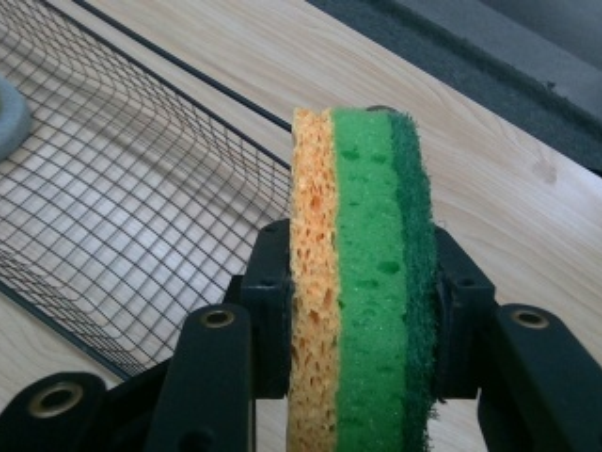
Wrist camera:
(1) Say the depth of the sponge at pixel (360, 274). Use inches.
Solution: 3.1 in.
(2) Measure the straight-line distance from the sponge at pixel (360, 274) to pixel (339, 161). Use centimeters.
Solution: 2.4 cm.
